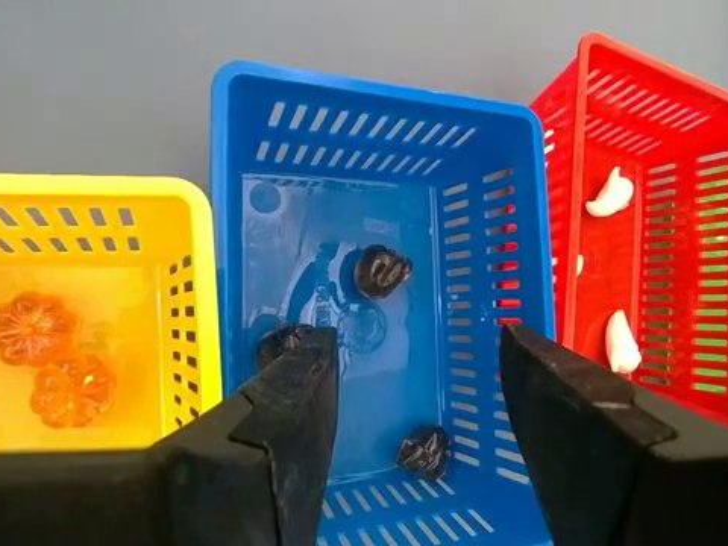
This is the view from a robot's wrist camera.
By how much should the gripper move forward to bring its tips level with the blue basket at pixel <387, 288>, in m? Answer: 0.088 m
